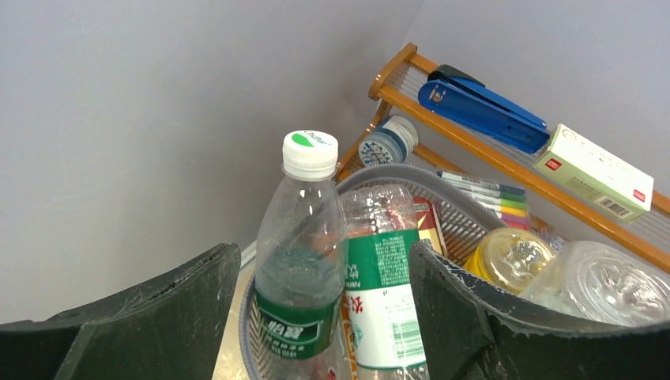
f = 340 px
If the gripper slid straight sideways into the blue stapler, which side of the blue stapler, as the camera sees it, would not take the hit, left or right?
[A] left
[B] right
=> [B] right
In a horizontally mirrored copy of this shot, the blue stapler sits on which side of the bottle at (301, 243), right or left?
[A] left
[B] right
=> [A] left
